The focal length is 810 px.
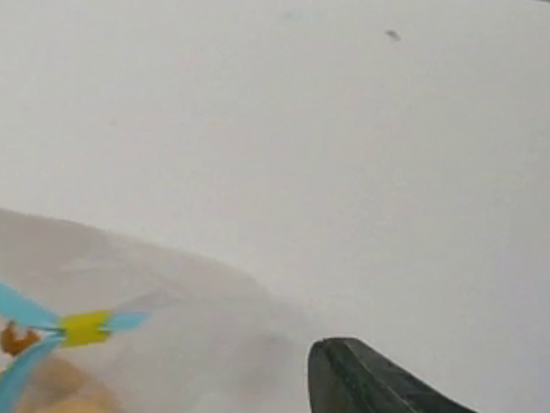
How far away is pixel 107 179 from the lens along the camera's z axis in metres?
0.584

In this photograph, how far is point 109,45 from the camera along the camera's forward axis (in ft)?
2.181

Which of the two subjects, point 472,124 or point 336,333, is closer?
point 336,333

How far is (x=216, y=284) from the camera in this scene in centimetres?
52.7

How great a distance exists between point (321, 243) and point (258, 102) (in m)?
0.134

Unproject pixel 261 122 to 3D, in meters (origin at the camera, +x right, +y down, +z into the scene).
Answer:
(-0.012, -0.061, 0.605)

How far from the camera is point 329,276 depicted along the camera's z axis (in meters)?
0.527

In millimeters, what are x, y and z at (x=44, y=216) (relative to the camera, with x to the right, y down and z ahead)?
(-166, 7, 566)

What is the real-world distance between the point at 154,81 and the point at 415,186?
0.717 feet

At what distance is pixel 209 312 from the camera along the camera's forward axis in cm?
51.4

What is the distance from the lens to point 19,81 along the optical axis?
0.647 metres

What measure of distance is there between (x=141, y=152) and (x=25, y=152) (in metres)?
0.092

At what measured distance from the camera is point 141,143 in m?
0.601

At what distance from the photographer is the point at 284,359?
49.4cm

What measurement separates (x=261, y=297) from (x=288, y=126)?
0.143 metres

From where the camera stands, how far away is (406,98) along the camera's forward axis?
611 mm

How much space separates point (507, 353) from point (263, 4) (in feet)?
1.135

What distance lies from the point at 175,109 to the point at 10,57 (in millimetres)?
162

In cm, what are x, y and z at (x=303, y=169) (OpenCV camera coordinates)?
(1.7, -2.5, 57.8)
